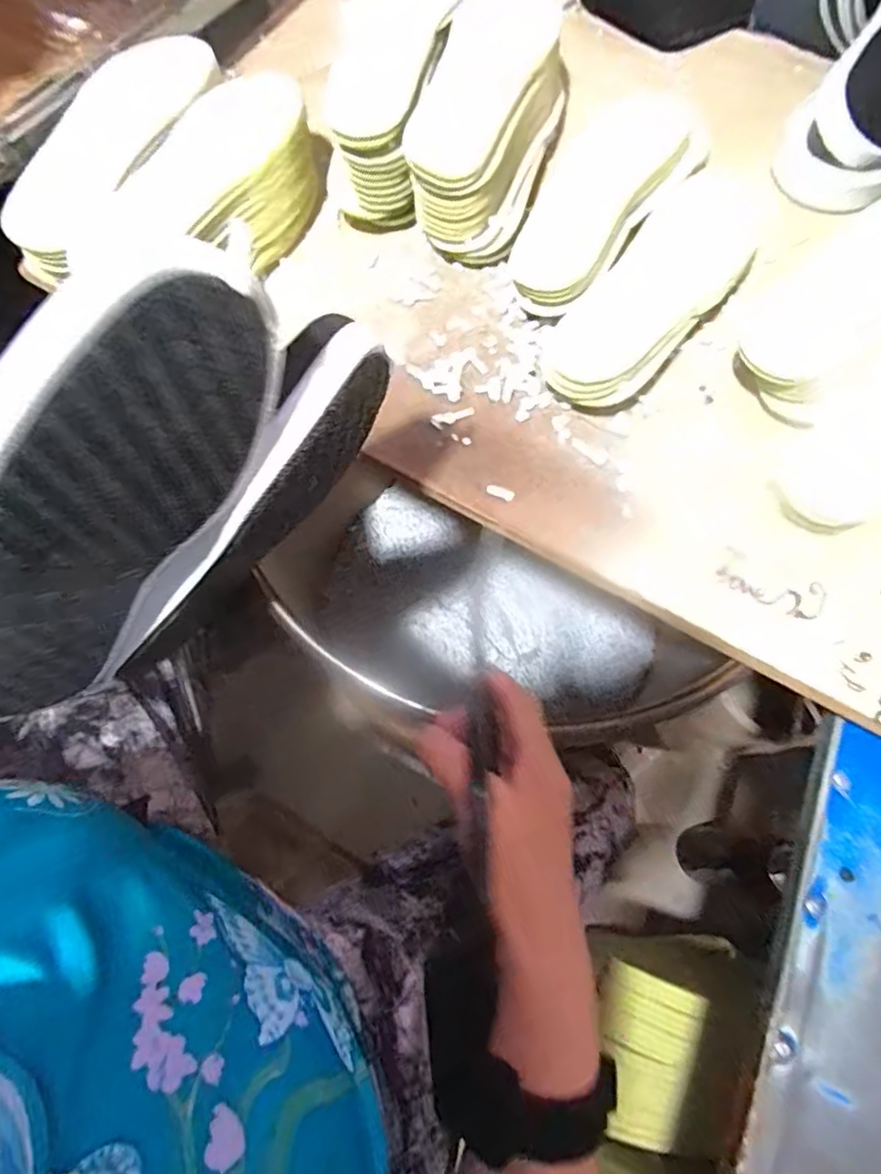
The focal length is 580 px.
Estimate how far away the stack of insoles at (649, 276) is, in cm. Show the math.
Edges: (742, 192), (561, 398)
Actual span ≈ 21.8 cm
Apparent span = √((742 − 561)² + (398 − 192)²) = 274 px
Distance = focal length × actual span ÷ apparent span = 580 × 21.8 ÷ 274 = 46.1 cm
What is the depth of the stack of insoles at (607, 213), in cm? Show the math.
Edges: (687, 108), (516, 296)
Actual span ≈ 21.4 cm
Apparent span = √((687 − 516)² + (296 − 108)²) = 254 px
Distance = focal length × actual span ÷ apparent span = 580 × 21.4 ÷ 254 = 48.9 cm
